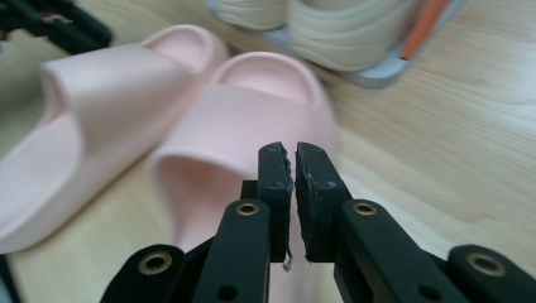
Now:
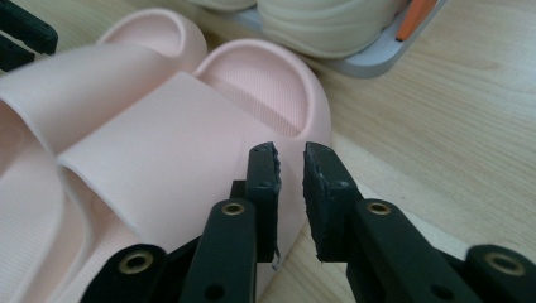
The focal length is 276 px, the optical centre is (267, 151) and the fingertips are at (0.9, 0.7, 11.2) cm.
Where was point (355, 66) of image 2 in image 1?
[366, 78]
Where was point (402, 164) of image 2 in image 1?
[406, 157]
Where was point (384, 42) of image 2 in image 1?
[391, 59]
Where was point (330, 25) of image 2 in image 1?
[349, 45]
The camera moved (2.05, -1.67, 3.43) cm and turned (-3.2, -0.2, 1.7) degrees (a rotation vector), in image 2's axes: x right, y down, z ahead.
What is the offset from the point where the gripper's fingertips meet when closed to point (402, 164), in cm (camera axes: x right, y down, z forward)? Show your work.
Same point in image 1: (406, 157)
Lens distortion: small
Corrected for the turn = (406, 157) rotated by (3.2, 0.2, -1.7) degrees = (407, 137)
Shift in y = 137 - 164 = -27 px
Pixels from centre = 137 - 151 = -14 px
Depth = (focal length × move down - pixels from centre × move ahead) / shift = (276 × (-1.67) - (-14) × 3.43) / (-27) = (-460.92 - (-48.02)) / (-27) = -412.9 / (-27) = 15.3 cm
Right of the camera = (x - centre x) × depth / focal length = (402 - 267) × 15.3 / 276 = 7.5 cm
Down from the camera = (y - centre y) × depth / focal length = (164 - 151) × 15.3 / 276 = 0.7 cm
Offset = (right, down, depth) - fingertips = (7.5, 0.7, 15.3) - (0.9, 0.7, 11.2) = (6.6, 0.0, 4.1) cm
If I closed now, would that point be between the fingertips? no
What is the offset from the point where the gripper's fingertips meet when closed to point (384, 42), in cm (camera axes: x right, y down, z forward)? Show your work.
Same point in image 1: (391, 59)
Lens distortion: small
Corrected for the turn = (391, 59) rotated by (3.2, 0.2, -1.7) degrees = (392, 38)
Shift in x = 392 - 384 = 8 px, too small to triangulate
Estimated depth ≈ 18.3 cm
Right of the camera ≈ 7.9 cm
Down from the camera ≈ -7.3 cm
Offset = (right, down, depth) - fingertips = (7.9, -7.3, 18.3) - (0.9, 0.7, 11.2) = (7.0, -8.0, 7.1) cm
If I closed now, would that point be between the fingertips? no
